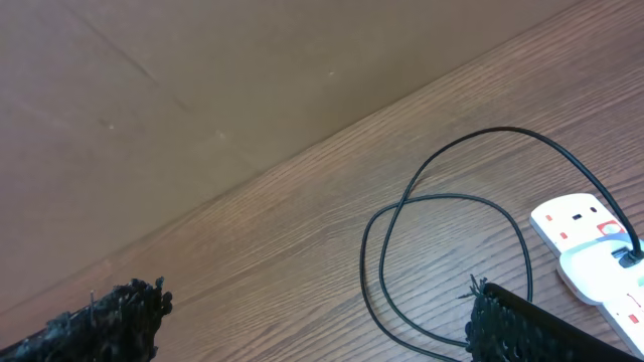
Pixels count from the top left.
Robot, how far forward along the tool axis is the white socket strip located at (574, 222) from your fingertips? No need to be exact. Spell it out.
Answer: twenty-two centimetres
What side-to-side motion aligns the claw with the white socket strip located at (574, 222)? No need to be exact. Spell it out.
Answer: right by twenty-six centimetres
